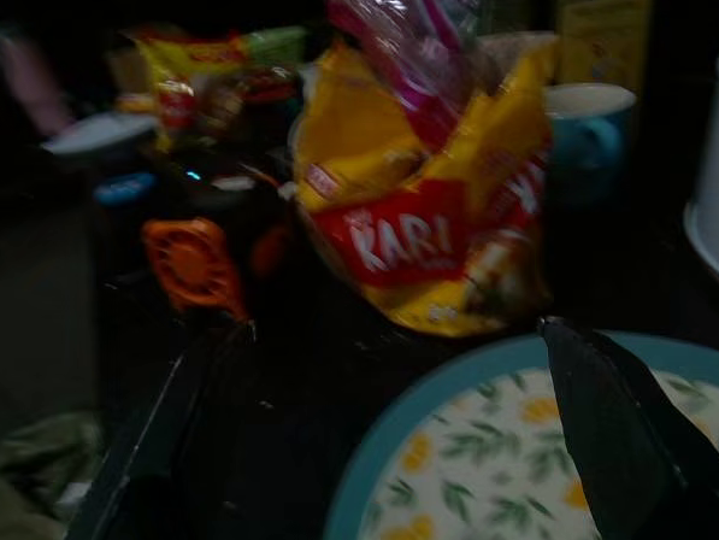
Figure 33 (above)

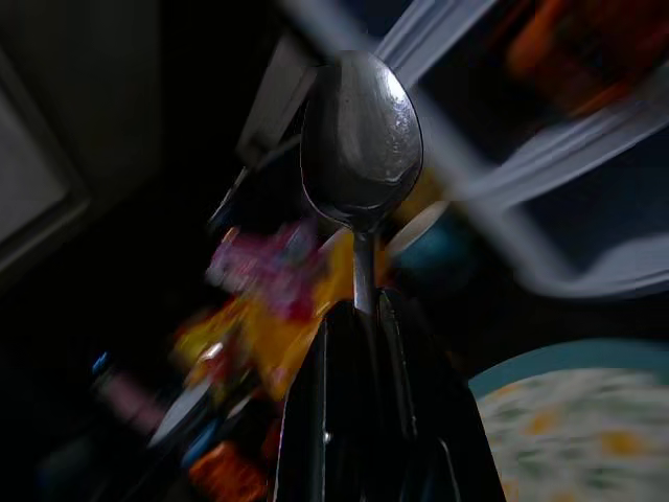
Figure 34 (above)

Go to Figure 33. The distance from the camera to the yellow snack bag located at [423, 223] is 254 mm.
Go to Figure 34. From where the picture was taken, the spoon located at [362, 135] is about 133 mm away.
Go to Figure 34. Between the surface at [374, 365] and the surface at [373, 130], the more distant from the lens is the surface at [373, 130].
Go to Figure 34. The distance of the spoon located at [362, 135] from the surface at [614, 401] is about 192 mm.
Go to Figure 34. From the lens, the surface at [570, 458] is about 207 mm away.
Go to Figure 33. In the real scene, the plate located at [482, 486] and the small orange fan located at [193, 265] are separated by 200 mm, point to point.
